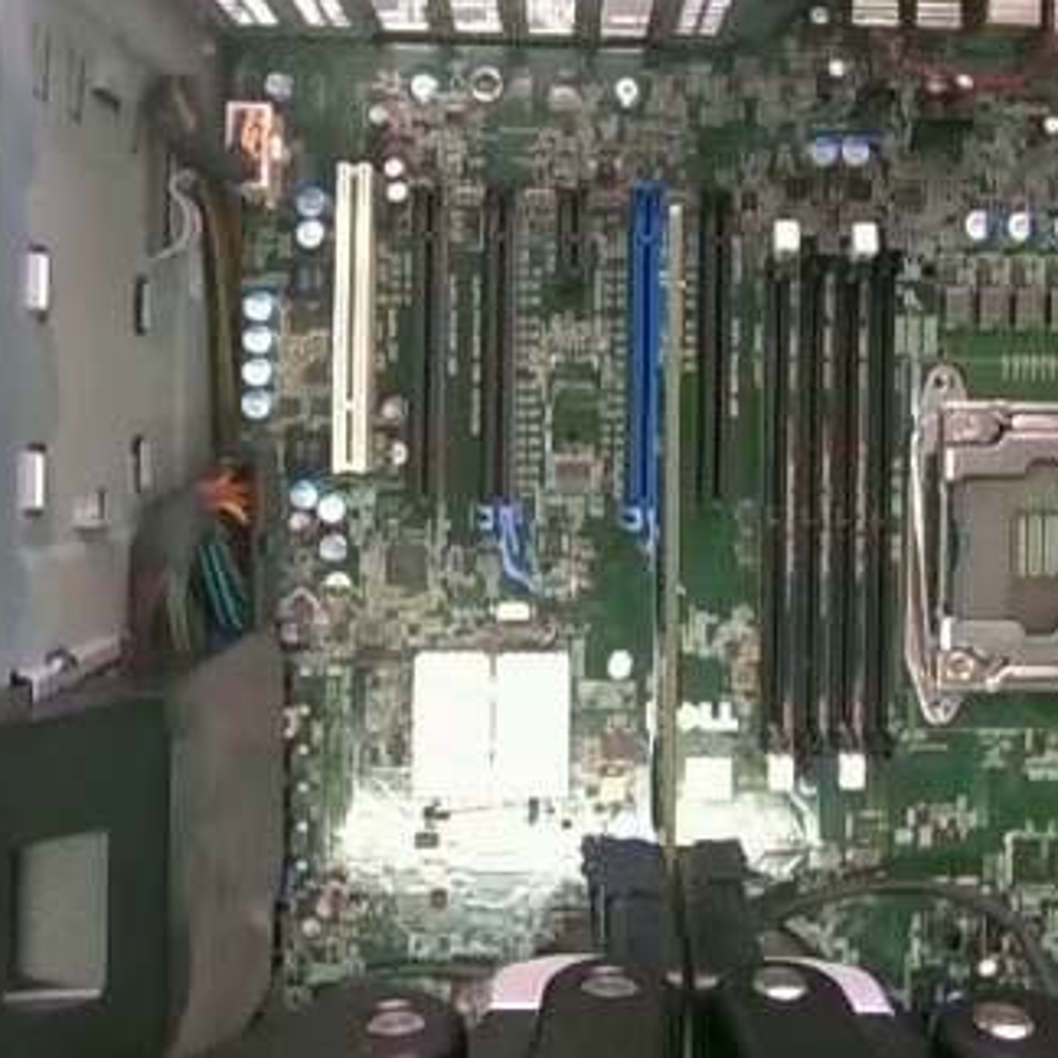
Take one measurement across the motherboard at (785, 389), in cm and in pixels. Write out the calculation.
Actual size ≈ 24.6 cm
Edges: (785, 37), (785, 883)
Size in pixels = 883 - 37 = 846 px
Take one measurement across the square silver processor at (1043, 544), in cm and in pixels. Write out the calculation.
Actual size ≈ 8.3 cm
Edges: (1043, 403), (1043, 690)
Size in pixels = 690 - 403 = 287 px
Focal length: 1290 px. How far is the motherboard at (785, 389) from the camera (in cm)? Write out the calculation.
Distance = focal length × actual size / size in pixels = 1290 × 24.6 / 846 = 37.5 cm
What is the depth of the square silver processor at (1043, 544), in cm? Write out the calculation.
Distance = focal length × actual size / size in pixels = 1290 × 8.3 / 287 = 37.3 cm
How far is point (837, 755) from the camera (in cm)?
37.1
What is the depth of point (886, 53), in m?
0.374
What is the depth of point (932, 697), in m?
0.373
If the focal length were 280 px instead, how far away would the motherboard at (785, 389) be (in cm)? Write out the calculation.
Distance = focal length × actual size / size in pixels = 280 × 24.6 / 846 = 8.1 cm
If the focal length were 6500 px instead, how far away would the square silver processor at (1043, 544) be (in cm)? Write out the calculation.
Distance = focal length × actual size / size in pixels = 6500 × 8.3 / 287 = 188.0 cm
